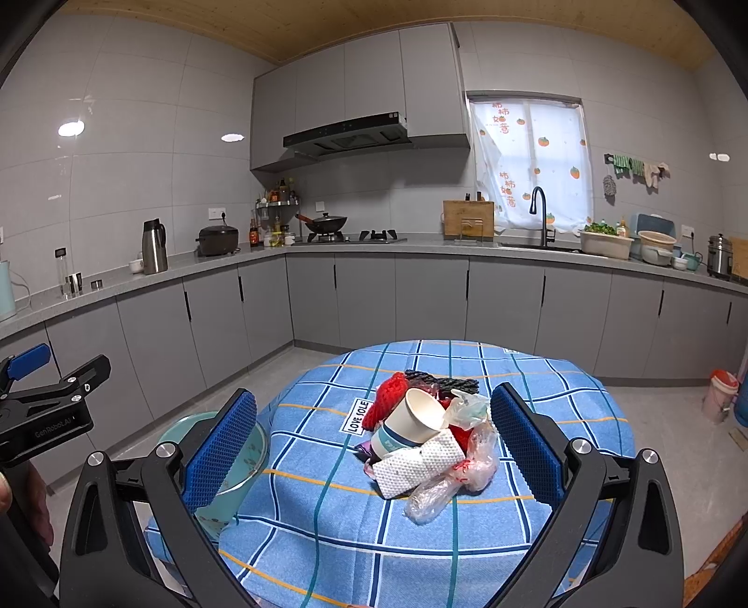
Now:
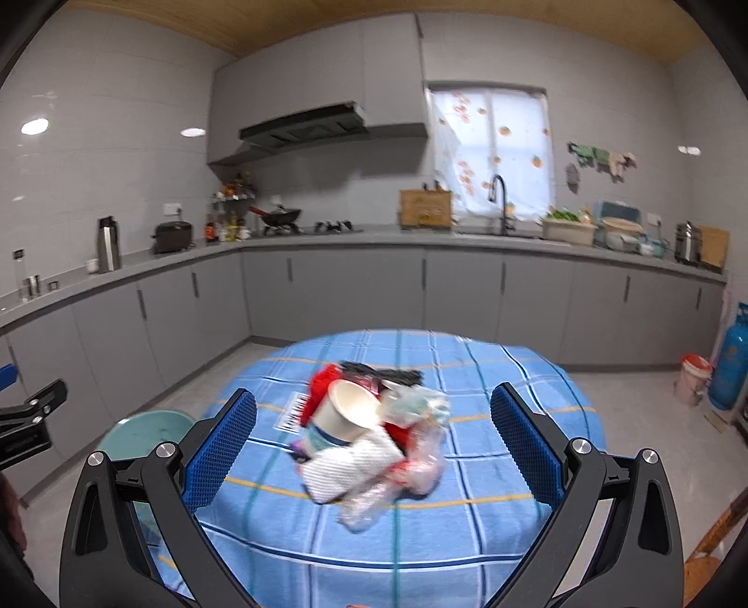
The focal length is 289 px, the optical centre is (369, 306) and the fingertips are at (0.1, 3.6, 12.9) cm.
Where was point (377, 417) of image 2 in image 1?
[444, 421]
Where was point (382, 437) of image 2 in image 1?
[449, 439]
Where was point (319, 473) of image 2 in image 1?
[390, 471]
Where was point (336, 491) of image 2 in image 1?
[403, 487]
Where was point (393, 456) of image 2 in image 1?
[457, 455]
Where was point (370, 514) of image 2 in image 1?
[433, 507]
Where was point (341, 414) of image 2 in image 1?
[416, 418]
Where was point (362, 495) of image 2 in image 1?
[428, 491]
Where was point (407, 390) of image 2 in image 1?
[472, 398]
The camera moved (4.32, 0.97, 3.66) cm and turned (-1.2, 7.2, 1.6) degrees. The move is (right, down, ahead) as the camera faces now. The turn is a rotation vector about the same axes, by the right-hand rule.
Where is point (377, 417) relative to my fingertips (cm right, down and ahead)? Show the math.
Match in image 1: (444, 421)
Lens distortion: too large to triangulate
Depth by eye ≈ 28.0 cm
Right of the camera ≈ 0.8 cm
Down from the camera ≈ 11.4 cm
From the fingertips = (right, down, depth) − fingertips = (0.8, 11.4, 28.0) − (0.1, 3.6, 12.9) = (0.7, 7.8, 15.1) cm
If I closed now, would that point be between the fingertips? no
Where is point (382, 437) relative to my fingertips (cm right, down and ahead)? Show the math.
Match in image 1: (449, 439)
Lens distortion: too large to triangulate
Depth by eye ≈ 26.3 cm
Right of the camera ≈ 1.3 cm
Down from the camera ≈ 13.0 cm
From the fingertips = (right, down, depth) − fingertips = (1.3, 13.0, 26.3) − (0.1, 3.6, 12.9) = (1.2, 9.4, 13.4) cm
If I closed now, would that point be between the fingertips? no
